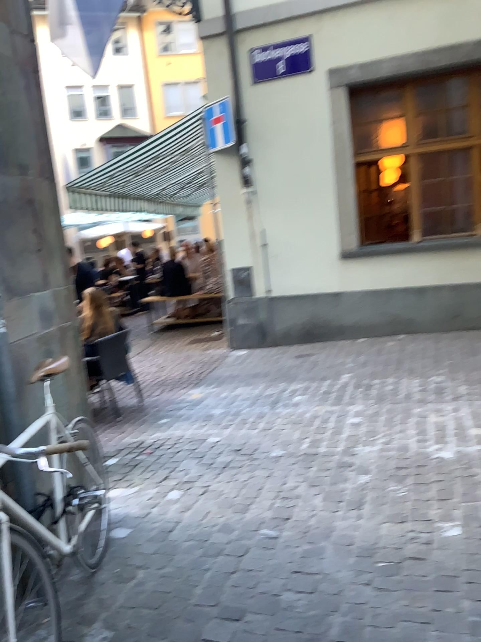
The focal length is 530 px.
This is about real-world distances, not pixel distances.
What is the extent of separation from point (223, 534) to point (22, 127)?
6.89 feet

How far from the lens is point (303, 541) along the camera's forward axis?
242 centimetres

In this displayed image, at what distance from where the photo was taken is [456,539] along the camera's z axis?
90.0 inches

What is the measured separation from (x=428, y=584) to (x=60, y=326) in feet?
6.48

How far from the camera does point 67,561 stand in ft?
7.87

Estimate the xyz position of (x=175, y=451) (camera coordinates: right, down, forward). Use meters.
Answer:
(-0.46, 0.98, 3.82)

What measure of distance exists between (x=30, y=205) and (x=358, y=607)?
2.14 m

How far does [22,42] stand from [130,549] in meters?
2.39

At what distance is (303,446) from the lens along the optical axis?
3.58 metres

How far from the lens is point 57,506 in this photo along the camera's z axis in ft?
7.08

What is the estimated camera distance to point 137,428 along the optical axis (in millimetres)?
4562

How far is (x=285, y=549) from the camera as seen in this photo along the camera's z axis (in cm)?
238

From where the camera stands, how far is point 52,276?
8.48 feet

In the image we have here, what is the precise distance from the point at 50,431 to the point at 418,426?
8.24ft

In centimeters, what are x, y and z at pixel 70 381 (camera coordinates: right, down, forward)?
(-85, 34, 268)

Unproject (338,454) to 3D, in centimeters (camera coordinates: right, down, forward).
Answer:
(62, 88, 337)

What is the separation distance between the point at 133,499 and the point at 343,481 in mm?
1202

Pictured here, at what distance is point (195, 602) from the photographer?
2.04 metres
